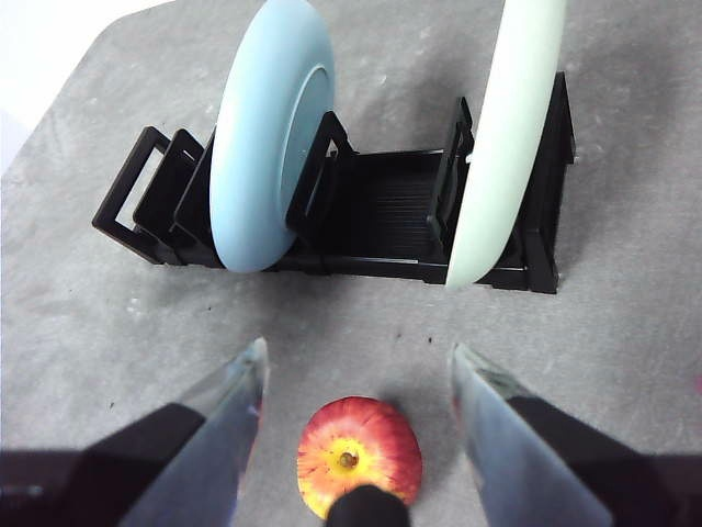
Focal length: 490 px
In this wrist camera shot, should the green plate at [505, 143] be moved to the right or to the left to line up with the gripper?
=> left
As seen from the wrist camera, should the blue plate at [270, 132] be pushed left or right so that it lines up with the gripper?
=> right
If the robot picked up the apple at [361, 450], would it need to carry it left or right to reach the green plate at [505, 143]?
=> right
Hey, if I nudge the gripper 9 inches forward, are the fingertips going to end up short of the green plate at [505, 143]?
=> nope
To place the blue plate at [270, 132] at the apple at [361, 450], would a person move it down or up in the picture?
=> down
